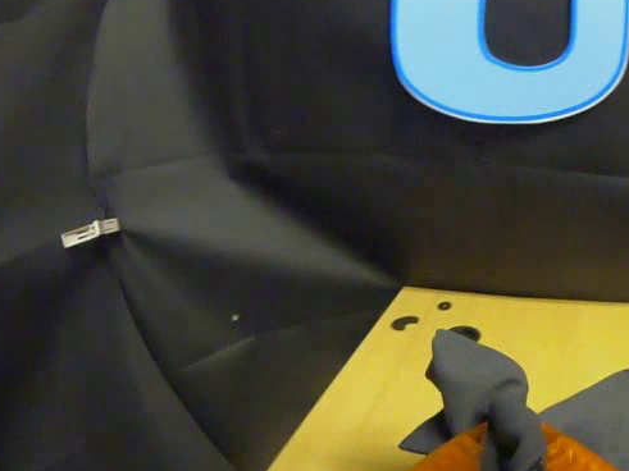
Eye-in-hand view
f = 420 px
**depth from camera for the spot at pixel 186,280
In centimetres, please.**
66.4cm

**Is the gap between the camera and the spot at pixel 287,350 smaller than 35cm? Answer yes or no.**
no

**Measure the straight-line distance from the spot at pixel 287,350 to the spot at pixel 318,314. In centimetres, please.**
9.5cm

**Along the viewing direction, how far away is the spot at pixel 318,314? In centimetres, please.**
72.3cm

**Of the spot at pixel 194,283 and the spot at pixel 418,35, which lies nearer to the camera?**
the spot at pixel 418,35

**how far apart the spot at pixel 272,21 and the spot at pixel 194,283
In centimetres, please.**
45.3cm

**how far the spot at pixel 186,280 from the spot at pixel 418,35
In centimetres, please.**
52.8cm

